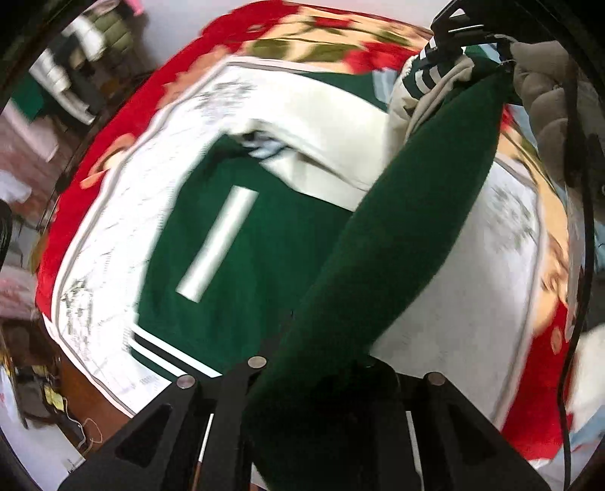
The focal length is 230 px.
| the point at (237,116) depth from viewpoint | 36.1 cm |
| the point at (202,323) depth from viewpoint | 25.7 cm |
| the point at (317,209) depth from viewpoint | 29.0 cm |
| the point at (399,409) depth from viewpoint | 5.3 cm |
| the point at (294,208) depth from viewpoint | 29.3 cm |
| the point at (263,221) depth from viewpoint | 29.1 cm |
